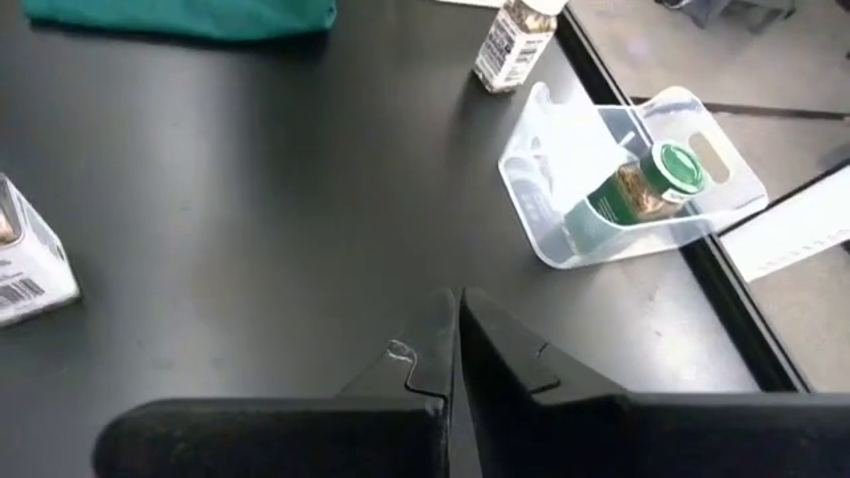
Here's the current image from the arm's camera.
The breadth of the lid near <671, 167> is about 4.0 cm.
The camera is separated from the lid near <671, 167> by 29.3 cm.
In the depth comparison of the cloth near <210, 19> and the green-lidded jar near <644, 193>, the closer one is the green-lidded jar.
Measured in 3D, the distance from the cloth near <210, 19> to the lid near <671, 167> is 38.6 cm.
